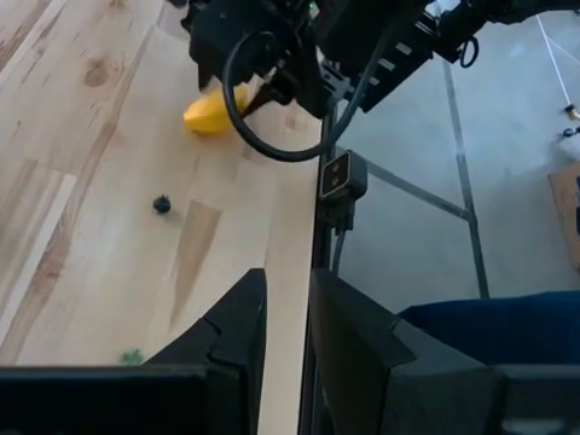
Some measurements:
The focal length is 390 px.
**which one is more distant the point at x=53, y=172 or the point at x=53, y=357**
point at x=53, y=172

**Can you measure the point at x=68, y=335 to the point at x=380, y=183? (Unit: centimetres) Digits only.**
189.4

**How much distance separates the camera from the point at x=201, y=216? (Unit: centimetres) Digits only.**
35.4

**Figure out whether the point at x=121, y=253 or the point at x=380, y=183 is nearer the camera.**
point at x=121, y=253

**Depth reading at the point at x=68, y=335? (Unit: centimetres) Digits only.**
25.9

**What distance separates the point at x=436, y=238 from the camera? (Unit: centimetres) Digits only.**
210.1

